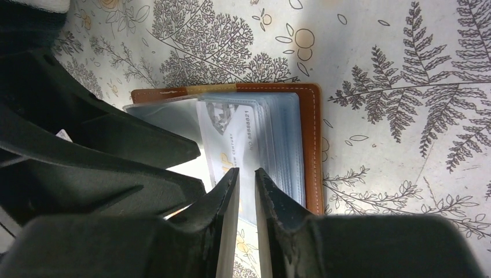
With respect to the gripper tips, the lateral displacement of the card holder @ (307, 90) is 3.4 cm to the right.
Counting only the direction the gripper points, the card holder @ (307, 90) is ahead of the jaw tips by 2.9 cm.
